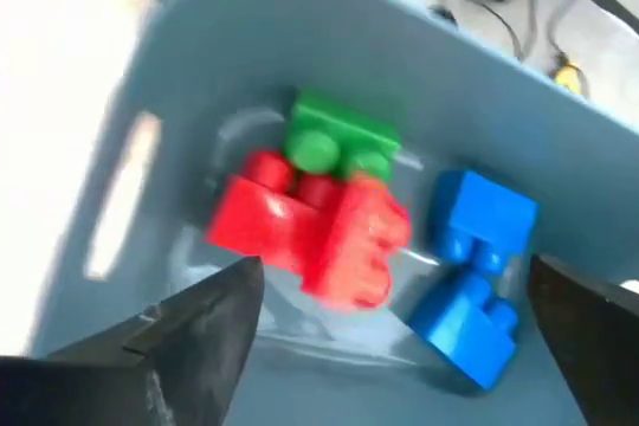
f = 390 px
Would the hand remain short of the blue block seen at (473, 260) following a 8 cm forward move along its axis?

yes

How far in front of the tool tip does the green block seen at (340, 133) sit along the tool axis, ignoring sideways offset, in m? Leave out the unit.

0.12

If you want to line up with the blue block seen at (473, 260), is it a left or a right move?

right

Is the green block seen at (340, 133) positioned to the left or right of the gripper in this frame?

left

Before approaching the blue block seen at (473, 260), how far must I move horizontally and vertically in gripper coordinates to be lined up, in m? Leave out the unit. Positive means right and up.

(0.06, -0.07)

